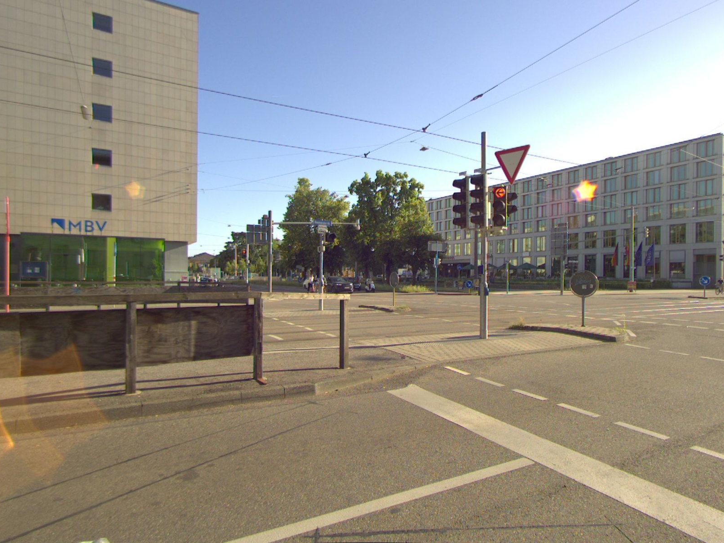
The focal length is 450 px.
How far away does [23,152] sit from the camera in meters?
32.3

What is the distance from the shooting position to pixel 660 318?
13799mm

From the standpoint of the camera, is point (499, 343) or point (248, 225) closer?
point (499, 343)

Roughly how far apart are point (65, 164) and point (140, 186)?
5040 mm

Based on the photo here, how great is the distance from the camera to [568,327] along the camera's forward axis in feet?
35.3

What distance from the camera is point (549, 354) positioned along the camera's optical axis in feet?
25.4

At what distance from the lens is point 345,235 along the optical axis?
69.1 m

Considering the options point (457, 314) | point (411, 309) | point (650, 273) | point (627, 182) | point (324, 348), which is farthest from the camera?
point (627, 182)

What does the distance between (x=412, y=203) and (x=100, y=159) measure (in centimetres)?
3442

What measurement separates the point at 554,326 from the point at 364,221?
181 ft

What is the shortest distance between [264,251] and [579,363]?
95.0 feet

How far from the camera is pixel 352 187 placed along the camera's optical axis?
63.9 m

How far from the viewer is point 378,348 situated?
26.8 feet

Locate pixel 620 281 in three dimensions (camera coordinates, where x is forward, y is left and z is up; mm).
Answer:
(61747, -36283, -1390)

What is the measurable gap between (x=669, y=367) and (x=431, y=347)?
3.75m

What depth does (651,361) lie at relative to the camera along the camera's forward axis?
291 inches

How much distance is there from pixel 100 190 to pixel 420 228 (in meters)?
35.0

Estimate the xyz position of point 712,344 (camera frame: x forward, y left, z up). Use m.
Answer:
(9.13, -7.31, -1.46)

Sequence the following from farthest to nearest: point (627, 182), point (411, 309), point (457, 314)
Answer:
1. point (627, 182)
2. point (411, 309)
3. point (457, 314)

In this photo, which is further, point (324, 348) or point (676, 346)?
point (676, 346)

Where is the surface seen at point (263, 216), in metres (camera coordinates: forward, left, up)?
(33.75, 7.43, 3.99)

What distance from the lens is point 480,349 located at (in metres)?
8.04

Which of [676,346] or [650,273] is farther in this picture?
[650,273]
